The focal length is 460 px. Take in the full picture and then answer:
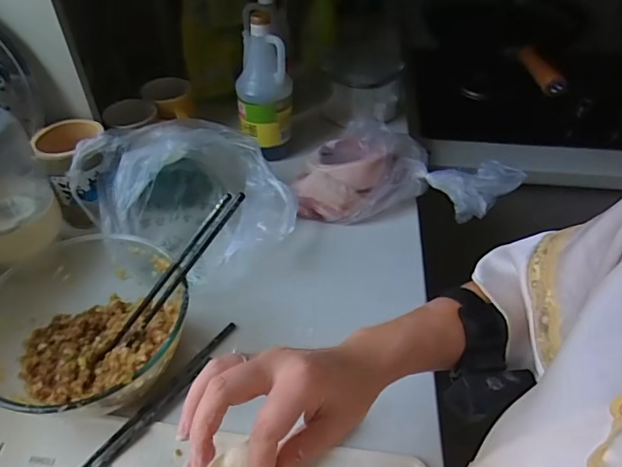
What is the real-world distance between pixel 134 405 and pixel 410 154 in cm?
50.5

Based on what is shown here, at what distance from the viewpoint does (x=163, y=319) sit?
48.2cm

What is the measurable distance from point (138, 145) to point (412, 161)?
1.267 feet

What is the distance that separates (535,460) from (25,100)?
0.680 meters

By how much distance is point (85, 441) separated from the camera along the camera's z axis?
42.0 centimetres

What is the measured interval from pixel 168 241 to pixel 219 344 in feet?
0.597

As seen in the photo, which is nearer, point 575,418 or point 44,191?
point 575,418

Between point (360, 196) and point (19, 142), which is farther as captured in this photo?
point (360, 196)

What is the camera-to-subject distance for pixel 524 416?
0.210 metres

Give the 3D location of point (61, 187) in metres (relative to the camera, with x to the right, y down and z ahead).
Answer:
(-0.332, -0.061, 0.590)

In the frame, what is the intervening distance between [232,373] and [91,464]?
0.242 metres

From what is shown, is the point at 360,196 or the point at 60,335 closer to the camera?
the point at 60,335

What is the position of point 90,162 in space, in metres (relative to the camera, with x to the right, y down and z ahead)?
(-0.279, -0.089, 0.566)

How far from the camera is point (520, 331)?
0.389 m

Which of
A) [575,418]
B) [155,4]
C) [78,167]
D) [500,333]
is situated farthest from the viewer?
[155,4]

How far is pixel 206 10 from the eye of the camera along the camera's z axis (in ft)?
2.605

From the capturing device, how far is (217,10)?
0.795 m

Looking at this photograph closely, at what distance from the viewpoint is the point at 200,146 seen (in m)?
0.611

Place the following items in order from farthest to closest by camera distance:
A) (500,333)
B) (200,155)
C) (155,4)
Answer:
(155,4) → (200,155) → (500,333)

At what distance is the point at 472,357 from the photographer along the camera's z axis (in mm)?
380

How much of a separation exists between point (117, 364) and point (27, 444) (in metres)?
0.112

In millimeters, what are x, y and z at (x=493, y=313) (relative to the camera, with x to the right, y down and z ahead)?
(149, 66, 379)

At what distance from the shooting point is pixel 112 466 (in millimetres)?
406
